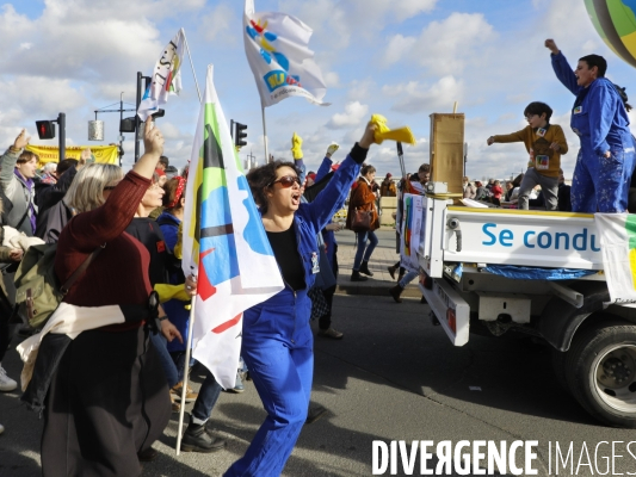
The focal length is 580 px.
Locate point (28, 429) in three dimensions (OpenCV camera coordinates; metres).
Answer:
(-1.98, 1.31, 4.00)

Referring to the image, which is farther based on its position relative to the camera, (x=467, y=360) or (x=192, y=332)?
(x=467, y=360)

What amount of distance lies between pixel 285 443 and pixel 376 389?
220cm

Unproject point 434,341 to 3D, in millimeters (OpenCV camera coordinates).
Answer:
(1275, 1124, 6334)

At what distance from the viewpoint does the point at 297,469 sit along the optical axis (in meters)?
3.48

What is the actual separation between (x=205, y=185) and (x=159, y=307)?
2.25 feet

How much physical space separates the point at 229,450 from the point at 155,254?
138cm

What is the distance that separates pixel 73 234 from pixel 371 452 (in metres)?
2.32

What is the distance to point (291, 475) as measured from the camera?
3404 mm

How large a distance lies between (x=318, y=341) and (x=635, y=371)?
315cm

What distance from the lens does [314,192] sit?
14.6 feet

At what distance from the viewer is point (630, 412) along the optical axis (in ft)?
13.4

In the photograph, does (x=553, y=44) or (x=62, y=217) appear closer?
(x=62, y=217)

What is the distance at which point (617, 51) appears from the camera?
437cm

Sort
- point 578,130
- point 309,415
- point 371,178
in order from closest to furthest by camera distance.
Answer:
point 309,415 → point 578,130 → point 371,178

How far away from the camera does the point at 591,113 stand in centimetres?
500

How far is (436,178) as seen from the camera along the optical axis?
4369 millimetres

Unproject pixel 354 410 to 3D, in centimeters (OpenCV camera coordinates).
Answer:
(28, 131, 441)

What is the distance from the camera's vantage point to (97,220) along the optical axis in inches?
93.2

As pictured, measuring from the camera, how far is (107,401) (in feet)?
8.55

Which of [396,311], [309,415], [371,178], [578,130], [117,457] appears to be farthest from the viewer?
[371,178]

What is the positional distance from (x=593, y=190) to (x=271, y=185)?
3.81 meters

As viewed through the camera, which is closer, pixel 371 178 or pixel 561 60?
pixel 561 60
